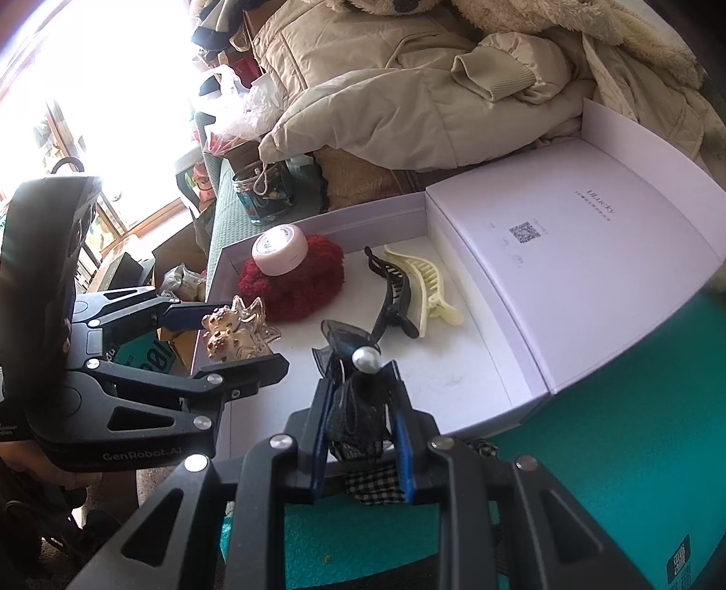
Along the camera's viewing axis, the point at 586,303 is 5.3 inches out.
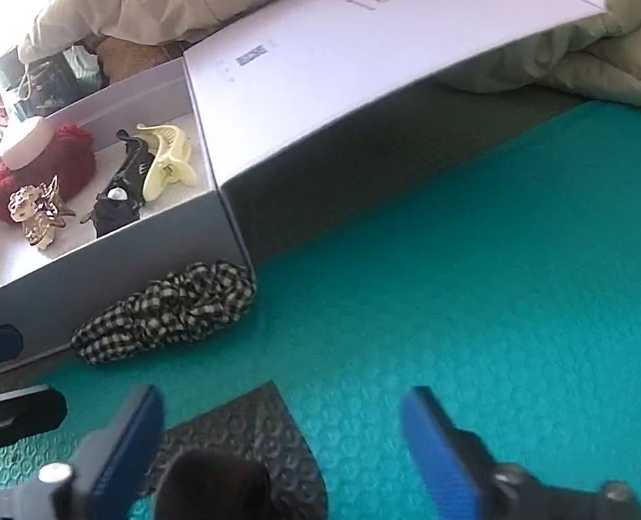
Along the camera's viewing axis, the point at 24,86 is 13.7 inches out.
